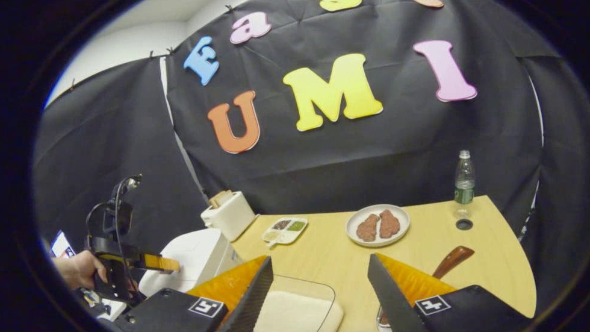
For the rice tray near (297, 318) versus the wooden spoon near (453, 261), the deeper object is the rice tray.
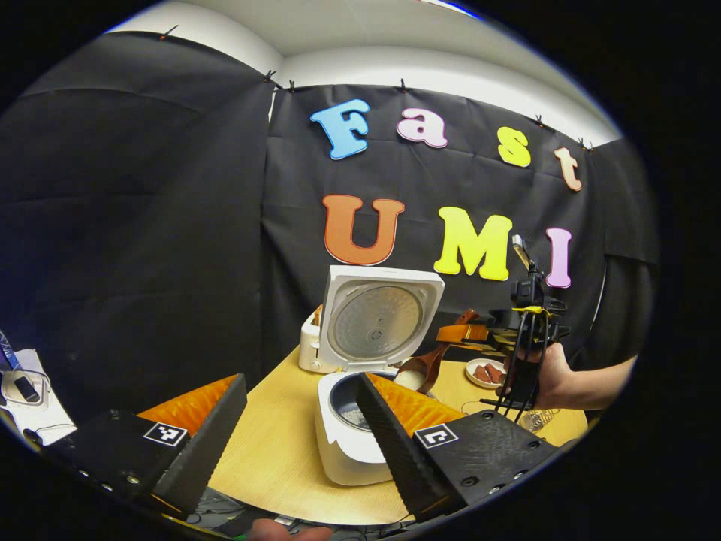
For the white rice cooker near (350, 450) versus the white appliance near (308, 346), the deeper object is the white appliance.
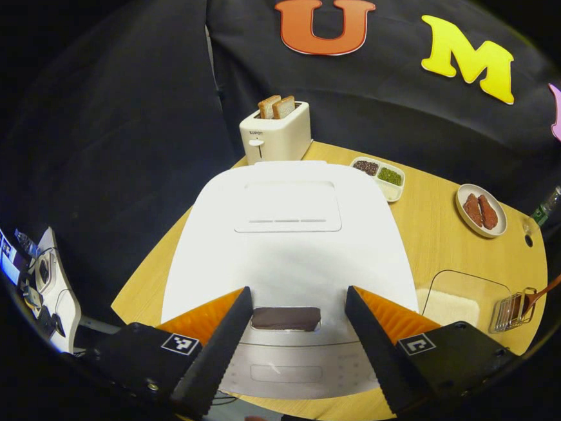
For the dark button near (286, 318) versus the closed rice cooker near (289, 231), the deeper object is the closed rice cooker.
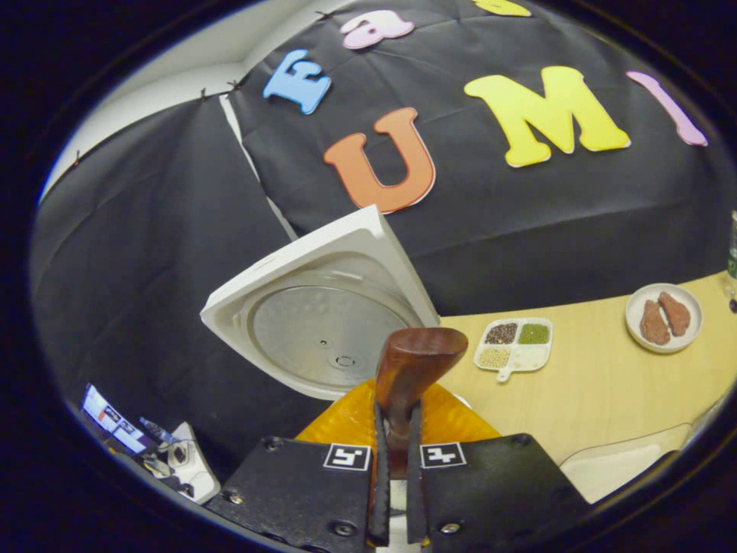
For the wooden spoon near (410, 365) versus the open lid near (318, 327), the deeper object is the open lid.
